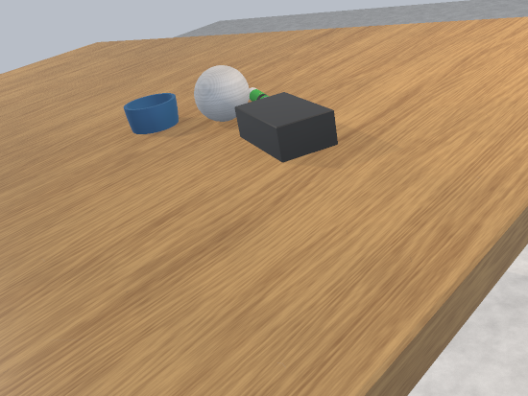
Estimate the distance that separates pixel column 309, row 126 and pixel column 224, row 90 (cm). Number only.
13.3
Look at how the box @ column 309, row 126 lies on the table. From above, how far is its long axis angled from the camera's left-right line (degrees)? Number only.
66
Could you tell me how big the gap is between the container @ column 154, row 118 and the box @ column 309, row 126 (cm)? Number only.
10.4
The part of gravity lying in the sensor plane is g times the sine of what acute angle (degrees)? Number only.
66
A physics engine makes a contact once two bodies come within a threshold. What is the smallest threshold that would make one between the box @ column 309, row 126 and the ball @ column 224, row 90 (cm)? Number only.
3.7
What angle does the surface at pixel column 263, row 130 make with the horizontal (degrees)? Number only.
90
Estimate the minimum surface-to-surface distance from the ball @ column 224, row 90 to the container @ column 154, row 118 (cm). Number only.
2.9
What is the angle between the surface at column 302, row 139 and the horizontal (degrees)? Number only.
90
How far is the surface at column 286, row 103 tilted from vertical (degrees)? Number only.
90
